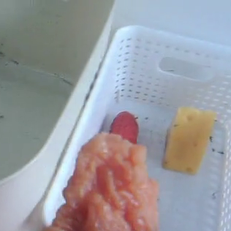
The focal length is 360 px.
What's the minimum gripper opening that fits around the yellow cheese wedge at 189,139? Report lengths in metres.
0.037 metres
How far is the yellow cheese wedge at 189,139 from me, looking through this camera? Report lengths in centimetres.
32.3 centimetres
